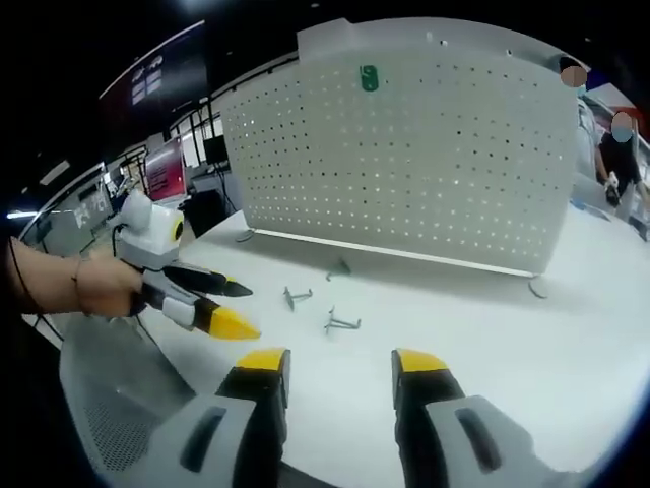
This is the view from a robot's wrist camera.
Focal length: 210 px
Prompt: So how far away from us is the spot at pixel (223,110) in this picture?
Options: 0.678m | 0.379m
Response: 0.379m

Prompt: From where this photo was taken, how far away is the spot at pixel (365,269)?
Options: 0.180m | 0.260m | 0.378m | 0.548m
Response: 0.378m

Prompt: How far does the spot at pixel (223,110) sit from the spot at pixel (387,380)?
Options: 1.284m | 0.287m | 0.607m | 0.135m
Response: 0.607m

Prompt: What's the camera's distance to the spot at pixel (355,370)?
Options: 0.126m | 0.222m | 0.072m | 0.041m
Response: 0.222m

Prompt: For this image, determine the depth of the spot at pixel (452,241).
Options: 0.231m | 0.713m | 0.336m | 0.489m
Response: 0.336m

